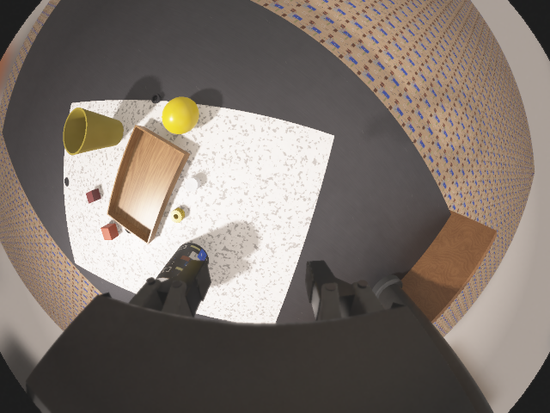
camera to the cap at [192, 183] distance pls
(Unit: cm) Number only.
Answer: 29.1
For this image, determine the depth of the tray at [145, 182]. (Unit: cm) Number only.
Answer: 29.6
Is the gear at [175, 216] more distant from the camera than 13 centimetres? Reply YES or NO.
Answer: YES
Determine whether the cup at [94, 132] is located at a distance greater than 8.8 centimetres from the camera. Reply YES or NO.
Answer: YES
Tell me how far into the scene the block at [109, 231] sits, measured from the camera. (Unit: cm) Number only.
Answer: 29.0
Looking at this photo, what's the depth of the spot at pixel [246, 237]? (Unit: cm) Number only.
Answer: 34.0
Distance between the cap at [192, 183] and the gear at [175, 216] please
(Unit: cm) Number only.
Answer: 7.3
